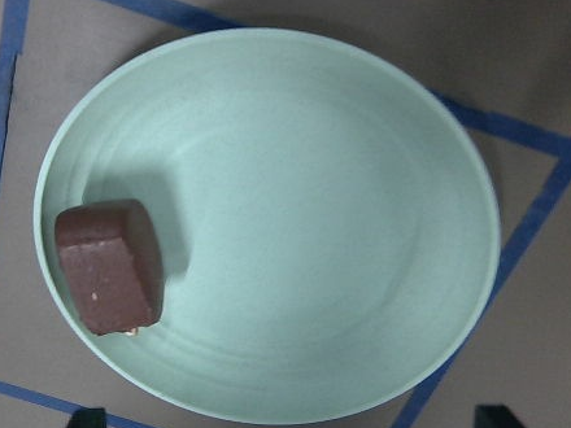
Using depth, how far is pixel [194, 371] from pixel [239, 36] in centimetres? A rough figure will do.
18cm or so.
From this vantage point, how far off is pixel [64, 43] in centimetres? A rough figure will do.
Its depth is about 25cm.
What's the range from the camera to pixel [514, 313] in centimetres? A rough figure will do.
Roughly 30cm from the viewpoint.
